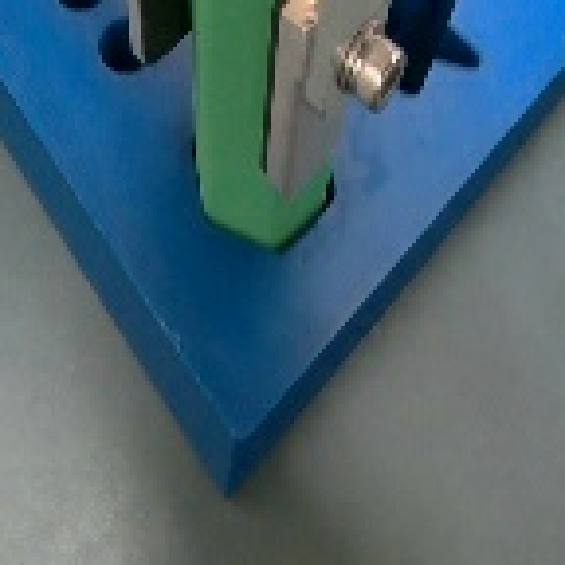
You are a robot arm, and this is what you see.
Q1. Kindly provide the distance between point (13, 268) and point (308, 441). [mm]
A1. I get 113 mm.

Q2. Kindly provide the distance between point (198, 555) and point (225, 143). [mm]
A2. I get 96 mm.

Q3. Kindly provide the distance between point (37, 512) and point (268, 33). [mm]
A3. I get 132 mm.

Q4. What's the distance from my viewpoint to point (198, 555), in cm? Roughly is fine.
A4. It's about 19 cm away.

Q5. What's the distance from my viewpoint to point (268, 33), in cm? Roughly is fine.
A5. Maybe 13 cm.

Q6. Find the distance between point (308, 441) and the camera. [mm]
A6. Depth: 208 mm.

